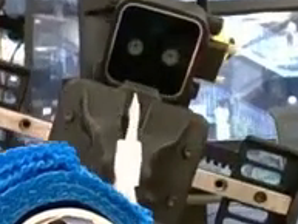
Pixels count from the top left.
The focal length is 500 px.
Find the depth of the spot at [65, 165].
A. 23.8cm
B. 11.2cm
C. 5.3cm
B. 11.2cm
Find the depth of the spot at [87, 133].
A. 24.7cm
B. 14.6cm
A. 24.7cm
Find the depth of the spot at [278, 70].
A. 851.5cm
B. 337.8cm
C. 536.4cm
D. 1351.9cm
B. 337.8cm
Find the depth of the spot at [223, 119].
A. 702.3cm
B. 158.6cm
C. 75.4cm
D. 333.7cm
D. 333.7cm
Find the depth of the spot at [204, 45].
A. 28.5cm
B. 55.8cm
A. 28.5cm
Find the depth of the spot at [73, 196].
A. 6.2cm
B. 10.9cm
B. 10.9cm
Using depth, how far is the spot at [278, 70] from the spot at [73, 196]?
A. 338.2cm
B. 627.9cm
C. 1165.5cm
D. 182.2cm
A. 338.2cm
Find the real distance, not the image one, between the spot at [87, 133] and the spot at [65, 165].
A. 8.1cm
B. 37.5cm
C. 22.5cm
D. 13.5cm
D. 13.5cm
